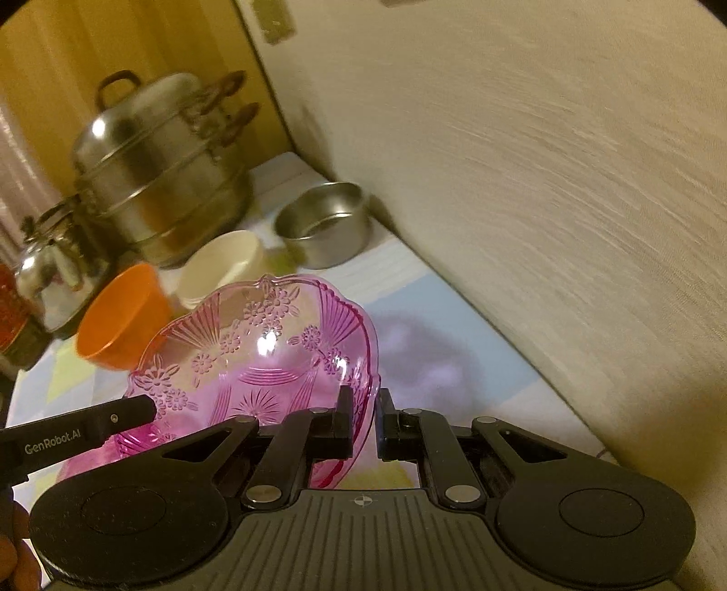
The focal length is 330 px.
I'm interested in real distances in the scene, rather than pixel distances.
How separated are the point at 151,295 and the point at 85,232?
38.7 cm

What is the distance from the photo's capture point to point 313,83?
0.371 meters

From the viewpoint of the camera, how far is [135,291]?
402 millimetres

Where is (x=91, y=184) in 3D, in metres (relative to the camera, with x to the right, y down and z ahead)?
(-0.410, -0.197, 0.379)

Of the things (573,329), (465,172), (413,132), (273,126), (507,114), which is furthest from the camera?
(273,126)

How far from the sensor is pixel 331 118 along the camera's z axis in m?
0.393

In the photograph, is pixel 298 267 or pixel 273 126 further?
pixel 273 126

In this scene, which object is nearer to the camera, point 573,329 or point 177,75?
point 573,329

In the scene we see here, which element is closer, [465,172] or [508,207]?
[508,207]

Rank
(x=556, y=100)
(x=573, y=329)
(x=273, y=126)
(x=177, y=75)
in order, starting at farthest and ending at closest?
(x=273, y=126) → (x=177, y=75) → (x=573, y=329) → (x=556, y=100)

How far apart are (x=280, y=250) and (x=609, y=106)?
405mm

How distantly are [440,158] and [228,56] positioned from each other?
592mm

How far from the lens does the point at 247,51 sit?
52.0 centimetres

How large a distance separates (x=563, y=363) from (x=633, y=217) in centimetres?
13.1

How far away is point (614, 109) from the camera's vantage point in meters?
0.085

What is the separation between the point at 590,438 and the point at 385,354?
183 millimetres

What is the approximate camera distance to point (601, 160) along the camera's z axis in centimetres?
10.7

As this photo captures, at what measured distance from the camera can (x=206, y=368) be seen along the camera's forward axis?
201 millimetres

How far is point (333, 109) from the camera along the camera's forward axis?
366 millimetres

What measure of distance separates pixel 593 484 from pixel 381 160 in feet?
1.098

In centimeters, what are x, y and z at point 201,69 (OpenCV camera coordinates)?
(-31.3, -49.0, 50.3)

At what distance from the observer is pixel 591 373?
0.180 metres

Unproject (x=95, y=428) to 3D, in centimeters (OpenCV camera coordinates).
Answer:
(-12.9, 5.8, 12.4)
